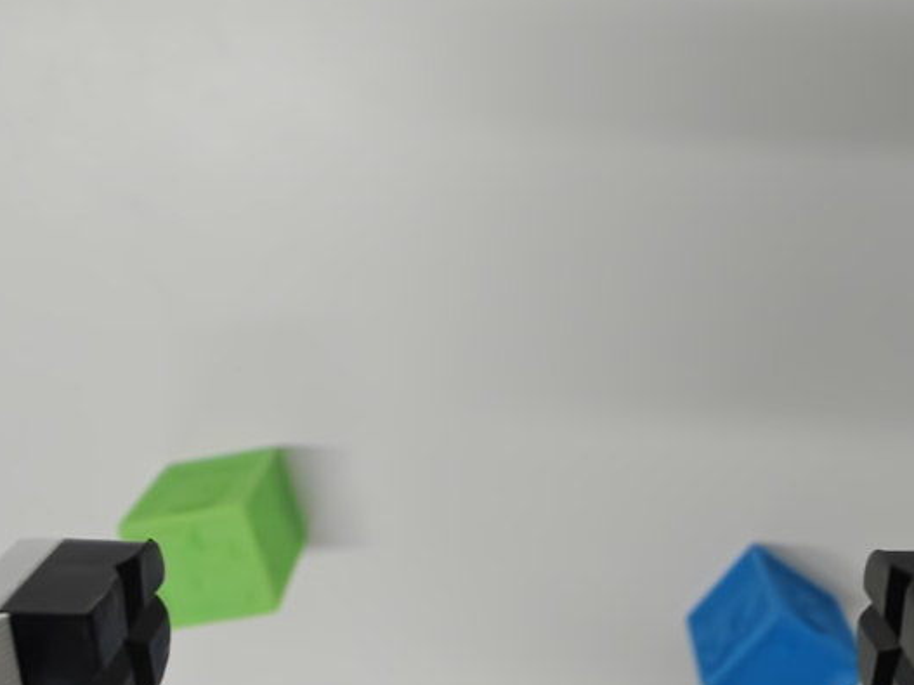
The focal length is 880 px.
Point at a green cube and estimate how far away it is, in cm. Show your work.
Position in the image: (221, 531)
Endpoints: (200, 460), (228, 619)
Apparent span = sqrt((228 - 200)^2 + (619 - 460)^2) = 161 px
True span ≈ 7.4 cm
Depth = focal length * true span / apparent span = 880 * 7.4 / 161 = 40.4 cm
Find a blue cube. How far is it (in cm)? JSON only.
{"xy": [774, 644], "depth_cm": 39.5}
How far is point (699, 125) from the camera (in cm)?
37.1
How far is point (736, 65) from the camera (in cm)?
36.3
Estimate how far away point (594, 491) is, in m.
0.427
